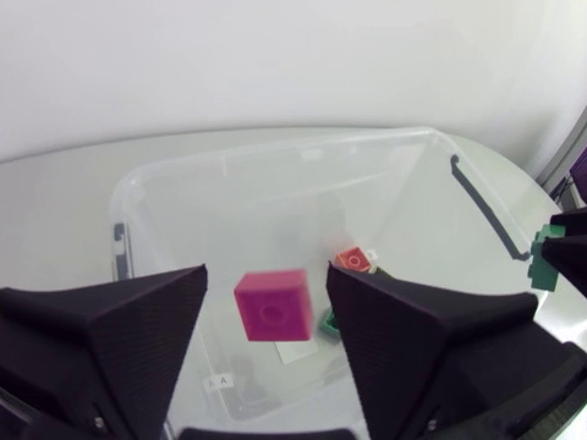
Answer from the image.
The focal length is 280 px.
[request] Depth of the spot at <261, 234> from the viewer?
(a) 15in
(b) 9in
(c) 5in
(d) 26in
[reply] b
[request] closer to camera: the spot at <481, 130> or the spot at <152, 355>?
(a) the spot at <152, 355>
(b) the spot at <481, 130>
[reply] a
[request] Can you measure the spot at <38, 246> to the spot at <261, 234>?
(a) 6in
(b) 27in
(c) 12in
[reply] c
